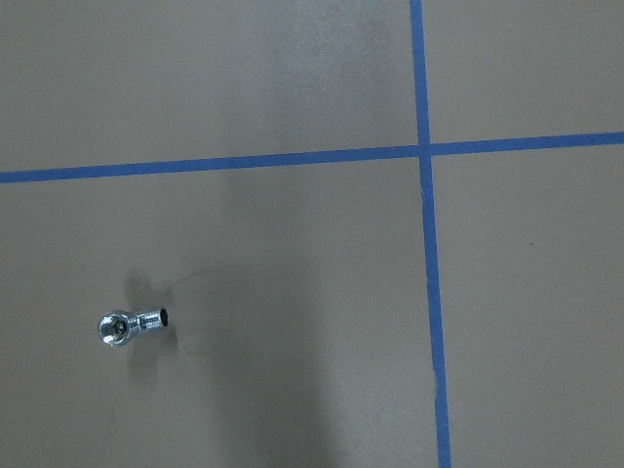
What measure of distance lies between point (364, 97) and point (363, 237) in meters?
0.123

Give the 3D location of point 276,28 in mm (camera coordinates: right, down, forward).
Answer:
(-32, -182, 402)

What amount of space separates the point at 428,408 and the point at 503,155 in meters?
0.224

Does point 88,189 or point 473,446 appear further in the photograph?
point 88,189

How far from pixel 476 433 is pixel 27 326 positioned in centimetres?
39.7

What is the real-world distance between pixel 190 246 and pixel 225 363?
106 mm

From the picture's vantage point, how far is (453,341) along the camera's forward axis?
37.9 centimetres

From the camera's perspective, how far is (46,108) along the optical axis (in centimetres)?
40.7

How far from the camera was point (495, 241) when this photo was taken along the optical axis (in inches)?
15.04

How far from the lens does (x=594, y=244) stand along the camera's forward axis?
0.378 m

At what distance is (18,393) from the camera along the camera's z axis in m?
0.393

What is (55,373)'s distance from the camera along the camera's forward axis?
0.393 m

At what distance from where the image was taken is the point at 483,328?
1.241 ft

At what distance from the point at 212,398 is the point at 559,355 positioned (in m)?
0.295

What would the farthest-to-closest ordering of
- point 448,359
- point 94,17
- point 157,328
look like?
point 94,17, point 448,359, point 157,328

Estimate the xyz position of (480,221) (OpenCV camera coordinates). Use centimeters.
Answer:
(14.3, -0.9, 38.4)

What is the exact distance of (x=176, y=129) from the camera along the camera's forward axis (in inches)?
15.76

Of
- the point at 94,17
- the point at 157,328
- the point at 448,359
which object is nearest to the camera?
the point at 157,328

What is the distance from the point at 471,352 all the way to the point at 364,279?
0.355 ft

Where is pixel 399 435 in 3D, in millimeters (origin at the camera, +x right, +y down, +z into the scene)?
(73, 170, 376)

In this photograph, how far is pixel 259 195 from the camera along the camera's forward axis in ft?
1.291

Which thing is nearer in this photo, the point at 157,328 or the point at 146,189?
the point at 157,328

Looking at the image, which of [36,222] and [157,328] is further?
[36,222]
